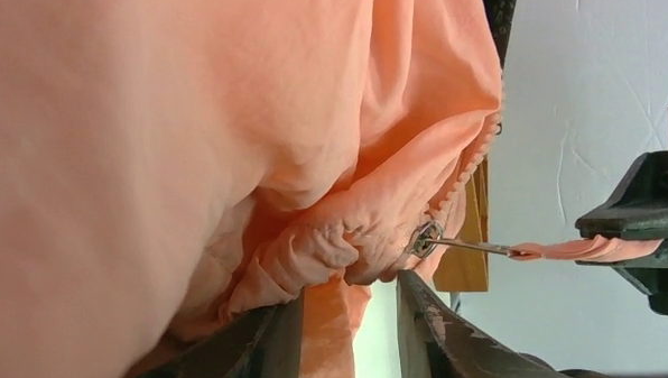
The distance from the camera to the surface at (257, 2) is 4 inches.
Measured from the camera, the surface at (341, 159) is 5 inches away.
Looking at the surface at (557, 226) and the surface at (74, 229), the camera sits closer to the surface at (74, 229).
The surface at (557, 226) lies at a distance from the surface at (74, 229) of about 24 inches.
